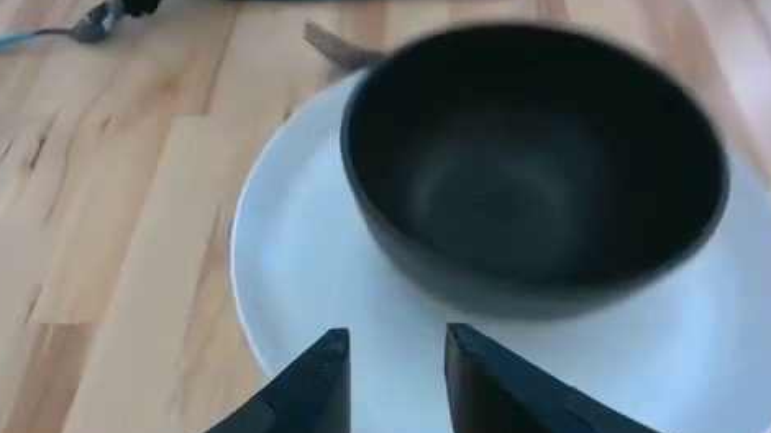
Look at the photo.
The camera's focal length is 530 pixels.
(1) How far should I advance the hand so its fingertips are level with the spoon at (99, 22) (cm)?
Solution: About 31.7 centimeters
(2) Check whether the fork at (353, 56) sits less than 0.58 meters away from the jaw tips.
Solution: Yes
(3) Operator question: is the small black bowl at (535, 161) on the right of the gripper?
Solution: Yes
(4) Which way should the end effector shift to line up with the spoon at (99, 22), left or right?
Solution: Left
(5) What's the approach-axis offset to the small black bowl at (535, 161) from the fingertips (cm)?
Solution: About 17.8 centimeters
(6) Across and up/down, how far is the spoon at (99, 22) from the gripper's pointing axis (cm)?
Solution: 18.9 centimeters left / 8.5 centimeters up
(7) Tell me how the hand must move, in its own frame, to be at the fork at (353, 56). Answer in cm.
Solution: 0.6 centimeters left / 6.0 centimeters up / 29.4 centimeters forward
